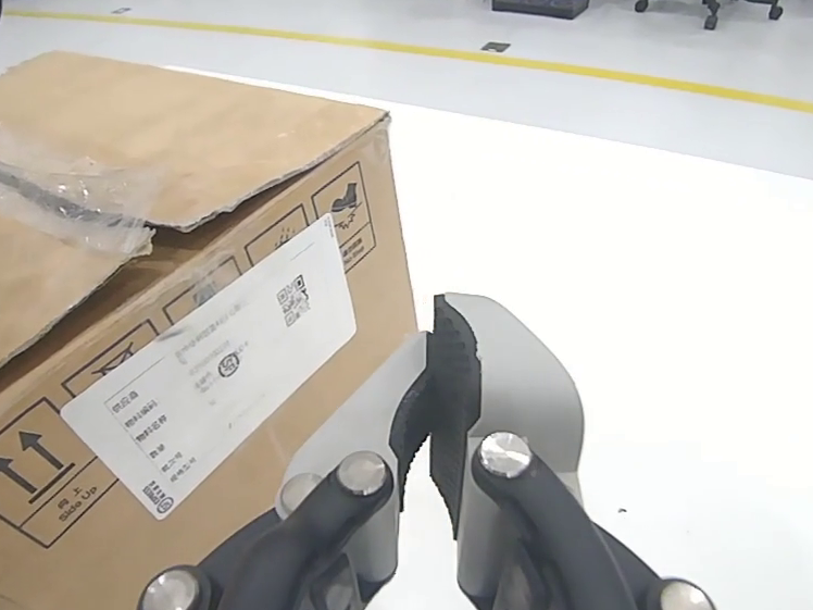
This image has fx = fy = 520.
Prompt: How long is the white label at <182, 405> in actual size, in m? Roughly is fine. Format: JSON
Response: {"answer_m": 0.13}

